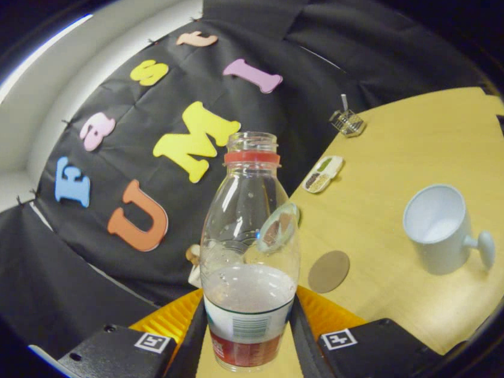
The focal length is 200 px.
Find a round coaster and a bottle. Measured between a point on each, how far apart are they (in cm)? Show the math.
Round coaster: pixel (329, 268), depth ≈ 35.0 cm
Bottle: pixel (249, 240), depth ≈ 9.7 cm
Difference across the image ≈ 19.7 cm
Depth difference = 35.0 − 9.7 = 25.3 cm
Total distance = √(difference across the image² + depth difference²) = √(19.7² + 25.3²) = 32.1 cm
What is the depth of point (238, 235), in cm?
9.8
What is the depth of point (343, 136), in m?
0.708
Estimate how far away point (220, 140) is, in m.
0.789
